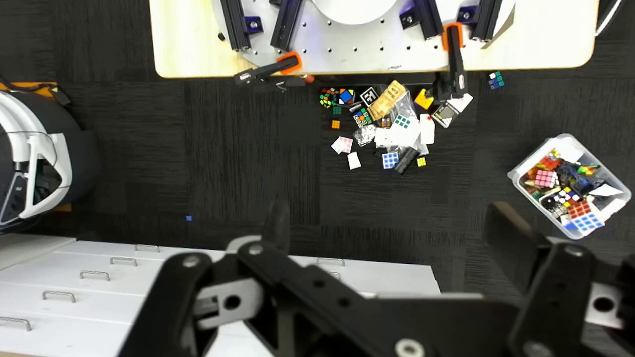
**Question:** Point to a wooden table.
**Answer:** 193,44

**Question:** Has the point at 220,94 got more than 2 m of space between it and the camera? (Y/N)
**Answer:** N

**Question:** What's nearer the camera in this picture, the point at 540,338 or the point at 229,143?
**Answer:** the point at 540,338

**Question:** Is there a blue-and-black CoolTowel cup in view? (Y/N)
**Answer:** N

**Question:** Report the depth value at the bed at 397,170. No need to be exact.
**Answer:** not in frame

